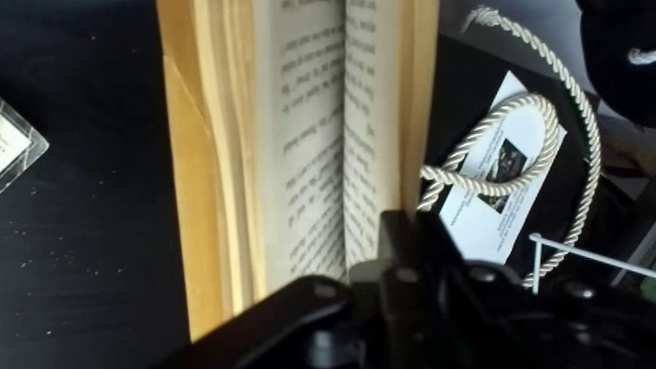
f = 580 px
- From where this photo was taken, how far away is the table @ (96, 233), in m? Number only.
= 0.353
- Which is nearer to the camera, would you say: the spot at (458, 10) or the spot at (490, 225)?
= spot at (490, 225)
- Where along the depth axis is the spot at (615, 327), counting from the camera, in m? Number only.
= 0.113
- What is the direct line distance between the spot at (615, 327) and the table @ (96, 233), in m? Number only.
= 0.310
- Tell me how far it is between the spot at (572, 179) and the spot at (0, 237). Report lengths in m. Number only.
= 0.569
